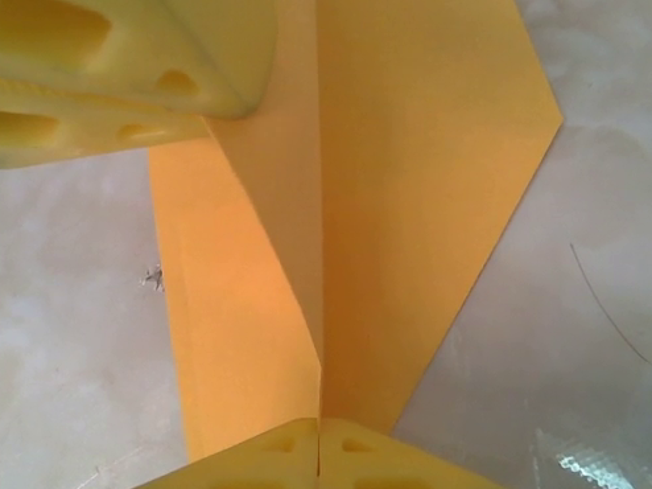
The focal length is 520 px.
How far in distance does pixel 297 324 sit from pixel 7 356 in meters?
0.075

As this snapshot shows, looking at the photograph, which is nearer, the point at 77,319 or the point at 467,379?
the point at 467,379

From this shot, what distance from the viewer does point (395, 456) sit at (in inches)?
2.94

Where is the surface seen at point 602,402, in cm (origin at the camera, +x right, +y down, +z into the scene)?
(5.1, 2.9, 9.6)

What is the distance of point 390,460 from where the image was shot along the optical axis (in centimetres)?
7.3

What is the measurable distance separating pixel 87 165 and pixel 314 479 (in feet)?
0.342

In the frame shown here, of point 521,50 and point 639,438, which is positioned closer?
point 639,438

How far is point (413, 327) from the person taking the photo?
10.6cm

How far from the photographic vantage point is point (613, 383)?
96mm

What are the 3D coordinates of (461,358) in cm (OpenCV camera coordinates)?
(2.7, 2.3, 10.3)

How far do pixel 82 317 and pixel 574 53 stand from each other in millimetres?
129

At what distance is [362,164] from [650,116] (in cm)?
6.0

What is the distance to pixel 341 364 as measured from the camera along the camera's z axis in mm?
106

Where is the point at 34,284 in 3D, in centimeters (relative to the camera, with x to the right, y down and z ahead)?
(-7.3, 1.0, 12.9)

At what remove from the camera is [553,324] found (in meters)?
0.101

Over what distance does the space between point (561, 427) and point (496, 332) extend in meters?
0.021

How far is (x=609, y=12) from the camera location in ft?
0.380

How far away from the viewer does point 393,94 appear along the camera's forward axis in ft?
0.387

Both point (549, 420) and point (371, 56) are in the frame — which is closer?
point (549, 420)

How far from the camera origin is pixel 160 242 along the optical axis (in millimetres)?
123
